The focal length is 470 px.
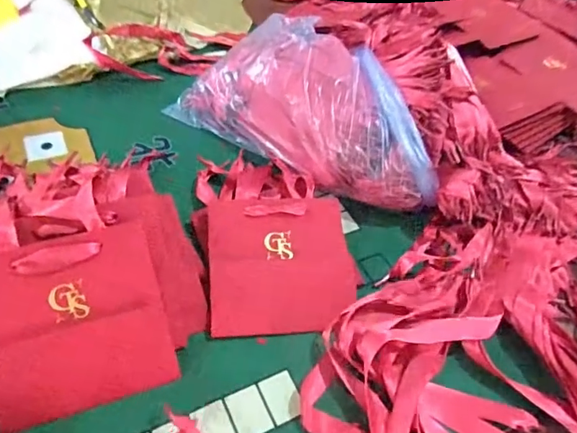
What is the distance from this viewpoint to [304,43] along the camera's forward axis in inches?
21.80

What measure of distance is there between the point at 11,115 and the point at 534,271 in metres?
0.639

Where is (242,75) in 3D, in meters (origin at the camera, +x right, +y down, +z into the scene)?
(-0.056, -0.171, 0.569)

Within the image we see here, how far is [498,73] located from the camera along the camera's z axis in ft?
2.218

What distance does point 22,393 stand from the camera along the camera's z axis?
0.358 m

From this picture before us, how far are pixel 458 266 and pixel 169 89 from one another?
445mm

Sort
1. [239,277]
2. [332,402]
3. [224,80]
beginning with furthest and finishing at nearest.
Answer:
[224,80], [239,277], [332,402]

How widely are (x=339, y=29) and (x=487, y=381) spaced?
0.467 metres

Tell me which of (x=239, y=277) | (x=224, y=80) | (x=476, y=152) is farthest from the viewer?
(x=224, y=80)

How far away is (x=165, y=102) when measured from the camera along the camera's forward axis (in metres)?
0.636

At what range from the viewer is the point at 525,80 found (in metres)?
0.666

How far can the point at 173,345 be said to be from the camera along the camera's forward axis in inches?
15.89

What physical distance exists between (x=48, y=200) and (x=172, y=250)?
0.376 ft

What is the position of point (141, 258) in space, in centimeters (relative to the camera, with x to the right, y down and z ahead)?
(-12.7, 3.6, 40.0)

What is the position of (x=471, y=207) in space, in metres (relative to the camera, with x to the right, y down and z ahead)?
(0.190, -0.009, 0.488)

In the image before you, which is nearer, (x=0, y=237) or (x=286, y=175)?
(x=0, y=237)

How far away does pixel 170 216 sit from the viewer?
44.6cm

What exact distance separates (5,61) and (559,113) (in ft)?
2.449

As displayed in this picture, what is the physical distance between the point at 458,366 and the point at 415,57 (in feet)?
1.147

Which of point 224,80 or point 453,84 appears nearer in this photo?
point 453,84

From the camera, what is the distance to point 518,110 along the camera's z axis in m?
0.619

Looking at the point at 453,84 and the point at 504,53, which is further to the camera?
the point at 504,53

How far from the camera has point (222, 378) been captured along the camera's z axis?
1.346 ft
